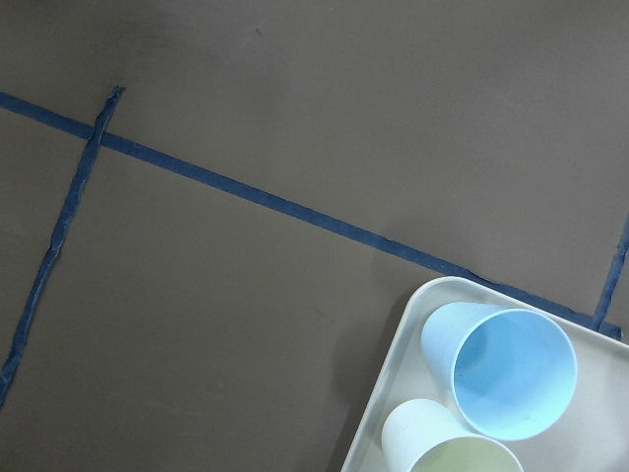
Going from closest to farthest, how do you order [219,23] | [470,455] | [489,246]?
[470,455] < [219,23] < [489,246]

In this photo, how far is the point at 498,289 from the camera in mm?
348

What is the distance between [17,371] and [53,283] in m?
0.066

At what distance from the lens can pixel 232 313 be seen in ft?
1.080

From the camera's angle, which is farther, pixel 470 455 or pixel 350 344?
pixel 350 344

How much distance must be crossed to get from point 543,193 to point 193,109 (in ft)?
0.873

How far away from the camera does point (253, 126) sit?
1.073 ft

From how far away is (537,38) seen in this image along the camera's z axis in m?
0.346

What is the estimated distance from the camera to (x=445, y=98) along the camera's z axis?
13.40 inches

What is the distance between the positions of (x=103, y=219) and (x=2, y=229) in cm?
6.7

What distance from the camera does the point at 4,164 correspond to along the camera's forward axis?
31.1cm

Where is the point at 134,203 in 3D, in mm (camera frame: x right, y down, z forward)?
(-126, -23, 320)

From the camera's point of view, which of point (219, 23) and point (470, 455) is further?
point (219, 23)

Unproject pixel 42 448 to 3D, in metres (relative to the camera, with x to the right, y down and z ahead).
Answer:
(-0.190, 0.149, 0.318)

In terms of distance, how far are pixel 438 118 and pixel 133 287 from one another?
25.1 cm

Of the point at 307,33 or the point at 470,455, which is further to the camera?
the point at 307,33

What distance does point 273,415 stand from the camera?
334mm

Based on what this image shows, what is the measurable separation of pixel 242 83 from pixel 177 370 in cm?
20.9

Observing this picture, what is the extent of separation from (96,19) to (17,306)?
0.670 ft

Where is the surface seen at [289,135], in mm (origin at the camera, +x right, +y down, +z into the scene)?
(-18, -72, 330)

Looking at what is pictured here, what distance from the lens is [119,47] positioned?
31.7 centimetres

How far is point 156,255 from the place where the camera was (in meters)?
0.323

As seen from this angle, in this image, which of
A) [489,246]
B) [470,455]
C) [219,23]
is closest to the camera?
[470,455]
